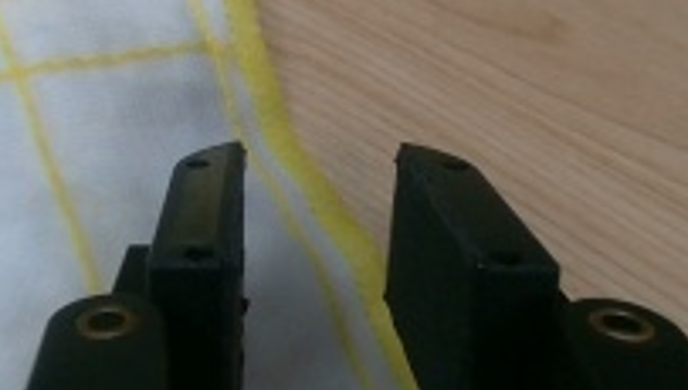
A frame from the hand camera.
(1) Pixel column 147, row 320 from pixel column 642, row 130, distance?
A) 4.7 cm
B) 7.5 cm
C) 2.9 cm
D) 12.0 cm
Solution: D
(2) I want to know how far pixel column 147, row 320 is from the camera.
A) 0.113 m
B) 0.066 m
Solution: B
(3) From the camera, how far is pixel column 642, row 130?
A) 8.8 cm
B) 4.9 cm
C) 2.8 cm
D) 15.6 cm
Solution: D
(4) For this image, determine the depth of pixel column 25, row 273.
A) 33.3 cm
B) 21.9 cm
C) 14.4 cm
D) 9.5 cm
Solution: D
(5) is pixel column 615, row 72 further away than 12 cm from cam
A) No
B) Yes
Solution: B
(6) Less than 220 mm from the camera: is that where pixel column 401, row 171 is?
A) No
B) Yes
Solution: B
